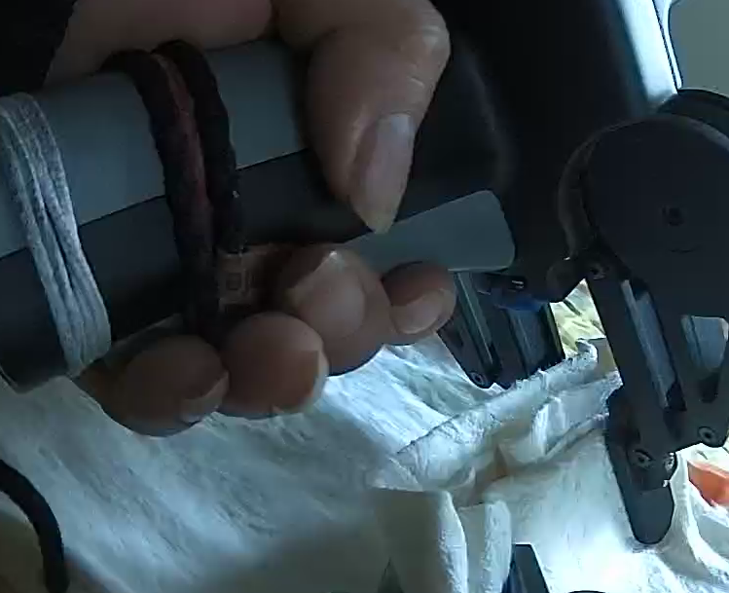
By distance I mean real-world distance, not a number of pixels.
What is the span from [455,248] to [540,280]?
23 mm

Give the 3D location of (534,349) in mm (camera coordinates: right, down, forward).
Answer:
(45, 14, 190)

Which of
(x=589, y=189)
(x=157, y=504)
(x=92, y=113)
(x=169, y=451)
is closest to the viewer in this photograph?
(x=92, y=113)

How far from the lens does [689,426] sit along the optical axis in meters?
0.154

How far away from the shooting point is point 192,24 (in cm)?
10.6

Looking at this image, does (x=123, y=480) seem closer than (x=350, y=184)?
No

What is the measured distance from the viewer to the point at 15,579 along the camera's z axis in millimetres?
129

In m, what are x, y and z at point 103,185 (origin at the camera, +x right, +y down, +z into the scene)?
(-0.037, -0.016, 0.099)

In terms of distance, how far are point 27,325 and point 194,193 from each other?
30 millimetres

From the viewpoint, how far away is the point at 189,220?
0.345 feet

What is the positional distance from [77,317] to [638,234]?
9.8 cm

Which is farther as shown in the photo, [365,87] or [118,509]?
[118,509]

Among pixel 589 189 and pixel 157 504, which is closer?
pixel 589 189

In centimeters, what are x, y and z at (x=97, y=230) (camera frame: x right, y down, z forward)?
(-3.8, -1.0, 9.9)

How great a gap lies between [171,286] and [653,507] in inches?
5.46

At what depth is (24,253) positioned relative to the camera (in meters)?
0.093

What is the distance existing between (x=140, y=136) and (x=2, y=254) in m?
0.026

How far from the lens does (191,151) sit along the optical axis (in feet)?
0.338

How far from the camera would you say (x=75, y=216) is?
0.317 ft

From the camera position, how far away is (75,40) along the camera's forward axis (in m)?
0.101

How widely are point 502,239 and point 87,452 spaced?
10.9cm

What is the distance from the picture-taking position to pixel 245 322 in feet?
0.383

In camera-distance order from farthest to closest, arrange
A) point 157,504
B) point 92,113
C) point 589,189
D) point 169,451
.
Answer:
point 169,451, point 157,504, point 589,189, point 92,113
